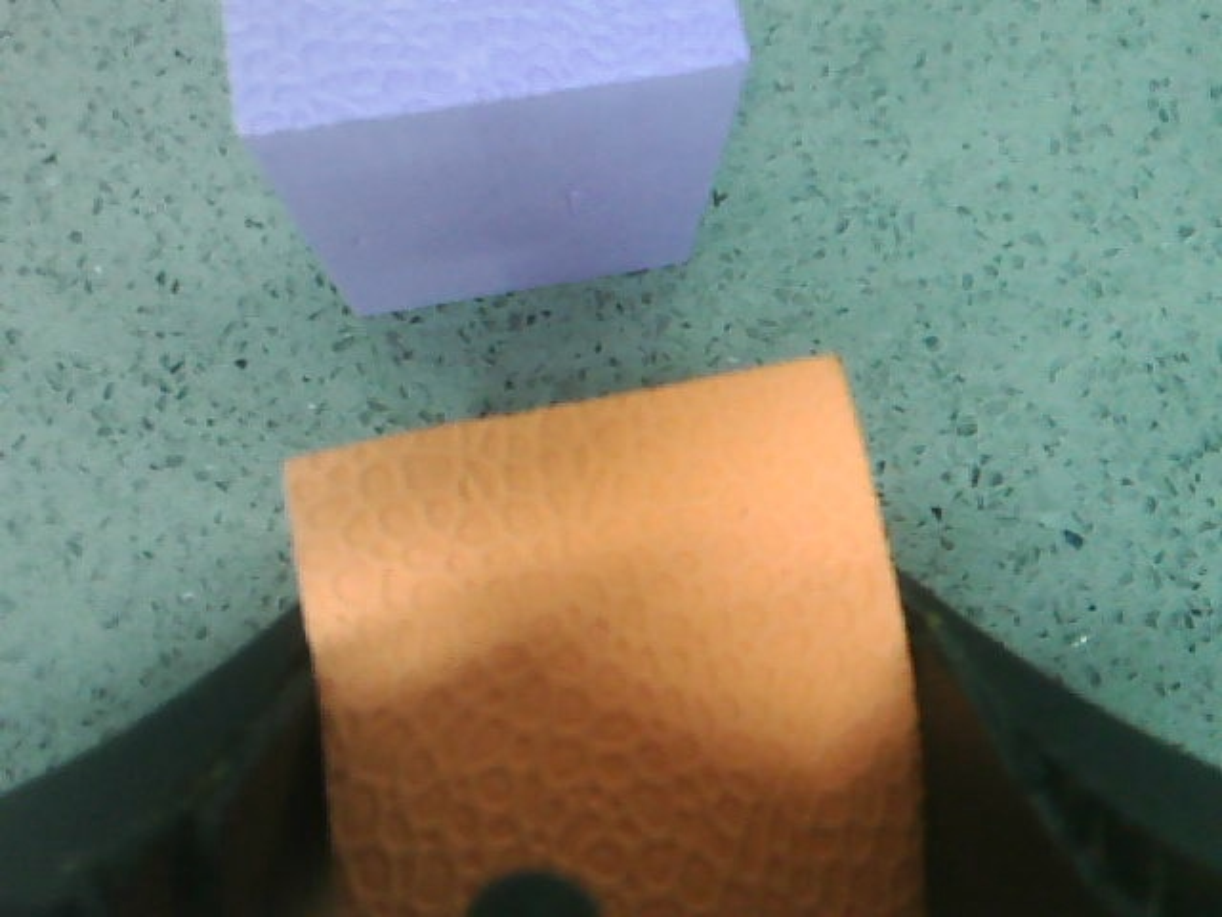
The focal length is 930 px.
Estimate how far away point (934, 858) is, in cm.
9.2
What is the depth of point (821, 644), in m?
0.095
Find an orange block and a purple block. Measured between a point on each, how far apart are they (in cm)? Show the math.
Orange block: at (604, 621), depth ≈ 9.4 cm
Purple block: at (455, 148), depth ≈ 11.3 cm
Gap across the image ≈ 5.6 cm
Depth gap = 11.3 - 9.4 = 1.9 cm
Total distance = √(gap across the image² + depth gap²) = √(5.6² + 1.9²) = 5.9 cm
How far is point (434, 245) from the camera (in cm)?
13.7
